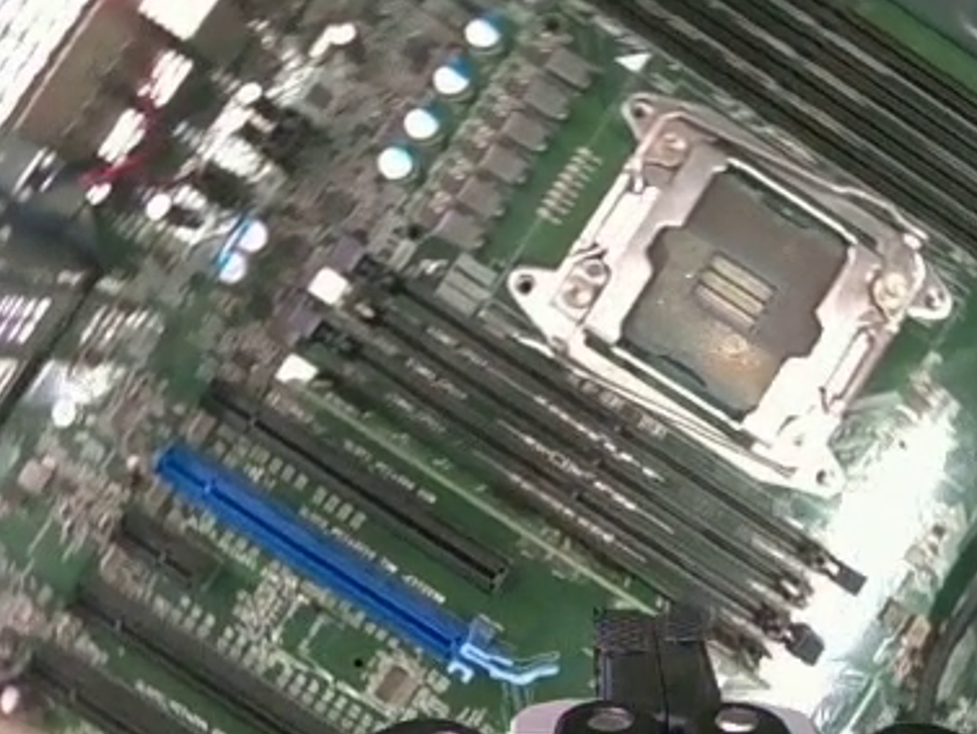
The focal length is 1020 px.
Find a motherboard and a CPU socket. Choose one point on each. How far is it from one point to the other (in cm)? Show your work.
Motherboard: pixel (576, 260), depth ≈ 26.9 cm
CPU socket: pixel (732, 289), depth ≈ 27.3 cm
Offset in the image plane ≈ 4.2 cm
Depth offset = 27.3 - 26.9 = 0.4 cm
Total distance = √(offset in the image plane² + depth offset²) = √(4.2² + 0.4²) = 4.2 cm
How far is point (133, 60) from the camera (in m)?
0.253
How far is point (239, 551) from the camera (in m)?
0.267
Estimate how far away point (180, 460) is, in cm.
25.8
